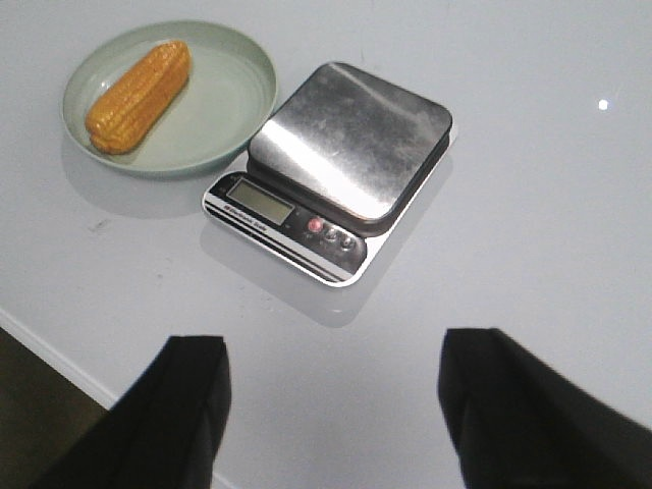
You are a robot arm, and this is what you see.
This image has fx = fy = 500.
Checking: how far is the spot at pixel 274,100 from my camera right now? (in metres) Roughly 0.457 m
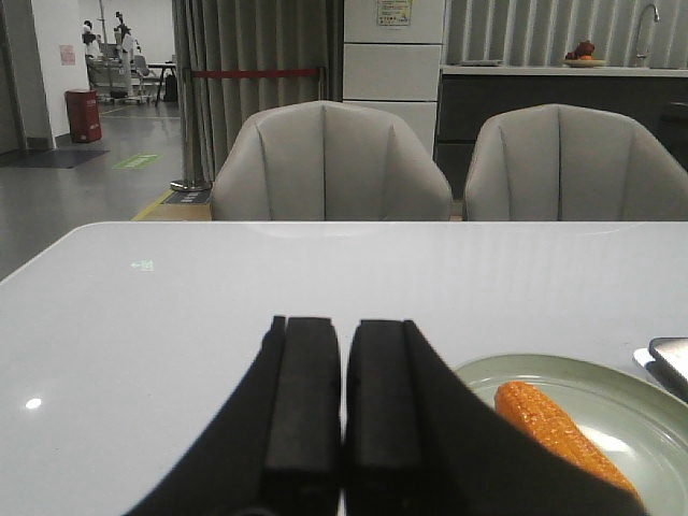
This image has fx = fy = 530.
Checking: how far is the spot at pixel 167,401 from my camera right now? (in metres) Roughly 0.423 m
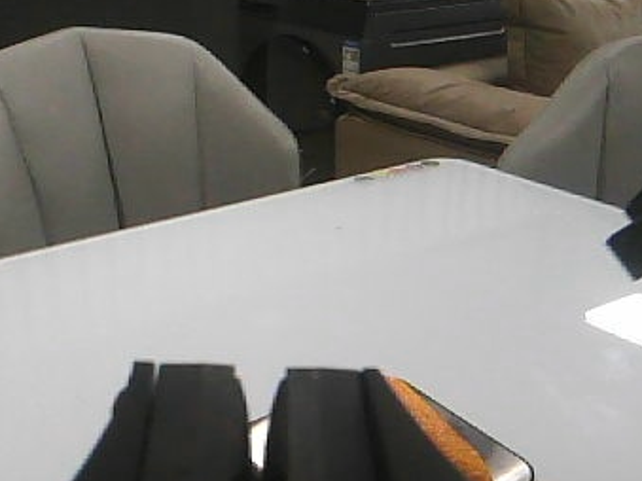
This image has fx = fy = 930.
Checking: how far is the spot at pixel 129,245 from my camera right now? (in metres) Roughly 0.951 m
